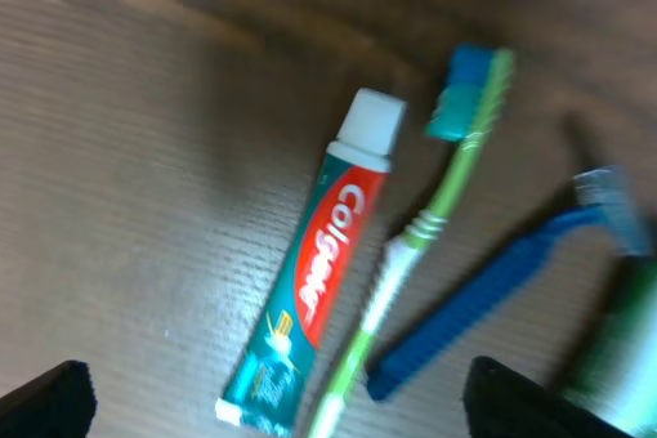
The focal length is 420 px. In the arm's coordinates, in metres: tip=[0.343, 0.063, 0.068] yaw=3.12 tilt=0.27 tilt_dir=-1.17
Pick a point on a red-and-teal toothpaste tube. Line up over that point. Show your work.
Red-and-teal toothpaste tube: at (312, 263)
Spot straight below the gripper: (284, 288)
Error right in the picture: about 0.010 m
Error up in the picture: about 0.010 m
Picture right, in the arm's axes = (cos(yaw), sin(yaw)) = (cos(3.12), sin(3.12)) = (-1.000, 0.022)
Picture up, in the arm's axes = (-sin(yaw), cos(yaw)) = (-0.022, -1.000)
Move = error right * picture right + error up * picture up = 0.010 * (-1.000, 0.022) + 0.010 * (-0.022, -1.000) = (-0.010, -0.010) m
Goal = tip + move = (0.343, 0.063) + (-0.010, -0.010) = (0.333, 0.053) m
Distance to move = sqrt((-0.010)^2 + (-0.010)^2) = 0.014 m
Already lined up (within 0.02 m)? 0.014 < 0.02, so yes
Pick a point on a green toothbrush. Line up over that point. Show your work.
Green toothbrush: at (407, 238)
Spot straight below the gripper: (284, 288)
Error right in the picture: about 0.046 m
Error up in the picture: about 0.017 m
Picture right, in the arm's axes = (cos(yaw), sin(yaw)) = (cos(3.12), sin(3.12)) = (-1.000, 0.022)
Picture up, in the arm's axes = (-sin(yaw), cos(yaw)) = (-0.022, -1.000)
Move = error right * picture right + error up * picture up = 0.046 * (-1.000, 0.022) + 0.017 * (-0.022, -1.000) = (-0.046, -0.016) m
Goal = tip + move = (0.343, 0.063) + (-0.046, -0.016) = (0.297, 0.047) m
Distance to move = sqrt((-0.046)^2 + (-0.016)^2) = 0.049 m
Already lined up (within 0.02 m)? 0.049 >= 0.02, so no
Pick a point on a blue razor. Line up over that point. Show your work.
Blue razor: at (486, 303)
Spot straight below the gripper: (284, 288)
Error right in the picture: about 0.076 m
Error up in the picture: about -0.006 m
Picture right, in the arm's axes = (cos(yaw), sin(yaw)) = (cos(3.12), sin(3.12)) = (-1.000, 0.022)
Picture up, in the arm's axes = (-sin(yaw), cos(yaw)) = (-0.022, -1.000)
Move = error right * picture right + error up * picture up = 0.076 * (-1.000, 0.022) + (-0.006) * (-0.022, -1.000) = (-0.076, 0.008) m
Goal = tip + move = (0.343, 0.063) + (-0.076, 0.008) = (0.267, 0.071) m
Distance to move = sqrt((-0.076)^2 + 0.008^2) = 0.076 m
Already lined up (within 0.02 m)? 0.076 >= 0.02, so no
